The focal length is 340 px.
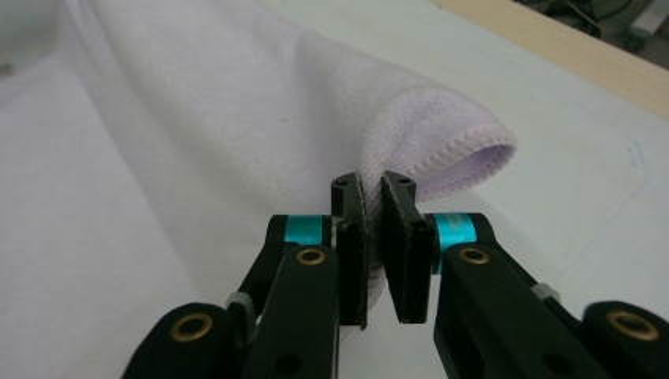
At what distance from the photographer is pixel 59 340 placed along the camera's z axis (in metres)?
0.177

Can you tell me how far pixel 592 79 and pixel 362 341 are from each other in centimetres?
26.0

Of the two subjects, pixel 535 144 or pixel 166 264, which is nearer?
pixel 166 264

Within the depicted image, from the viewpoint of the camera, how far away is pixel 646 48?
1122mm

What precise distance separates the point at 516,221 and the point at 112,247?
23.4 cm

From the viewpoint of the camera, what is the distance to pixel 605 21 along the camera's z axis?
1.212 m

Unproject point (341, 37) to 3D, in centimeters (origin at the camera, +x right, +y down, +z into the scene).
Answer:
(0.6, -12.8, 28.8)

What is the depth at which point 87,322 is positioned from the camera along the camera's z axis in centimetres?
17.9

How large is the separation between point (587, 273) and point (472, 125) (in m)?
0.114

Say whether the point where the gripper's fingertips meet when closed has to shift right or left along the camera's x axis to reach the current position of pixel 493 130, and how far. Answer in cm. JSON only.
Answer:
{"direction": "right", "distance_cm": 4.9}

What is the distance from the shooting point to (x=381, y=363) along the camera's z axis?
15.8 centimetres

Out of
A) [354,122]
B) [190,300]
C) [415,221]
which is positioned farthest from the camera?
[190,300]

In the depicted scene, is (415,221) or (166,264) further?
(166,264)

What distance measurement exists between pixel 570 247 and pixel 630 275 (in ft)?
0.093

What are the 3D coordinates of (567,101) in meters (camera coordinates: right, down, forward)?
(0.161, -0.060, 0.234)

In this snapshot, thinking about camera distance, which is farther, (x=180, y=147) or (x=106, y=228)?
(x=180, y=147)

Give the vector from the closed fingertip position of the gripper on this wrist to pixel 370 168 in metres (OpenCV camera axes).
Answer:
(0.004, -0.014, 0.014)

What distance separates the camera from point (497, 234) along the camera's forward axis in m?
0.189

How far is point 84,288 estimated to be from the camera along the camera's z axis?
190 mm

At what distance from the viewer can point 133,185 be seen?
0.224 meters

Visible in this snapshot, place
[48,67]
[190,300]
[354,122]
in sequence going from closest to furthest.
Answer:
1. [354,122]
2. [190,300]
3. [48,67]

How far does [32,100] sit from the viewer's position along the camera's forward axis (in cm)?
28.4

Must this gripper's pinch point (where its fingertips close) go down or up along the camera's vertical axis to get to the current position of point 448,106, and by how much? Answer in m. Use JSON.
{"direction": "up", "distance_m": 0.039}

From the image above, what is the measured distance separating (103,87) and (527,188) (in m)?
0.328

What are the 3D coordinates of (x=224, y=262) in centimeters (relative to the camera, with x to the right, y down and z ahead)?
(-6.0, 4.1, 18.9)

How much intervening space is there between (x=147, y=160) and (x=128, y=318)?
0.349ft

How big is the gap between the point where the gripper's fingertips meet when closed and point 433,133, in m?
0.045
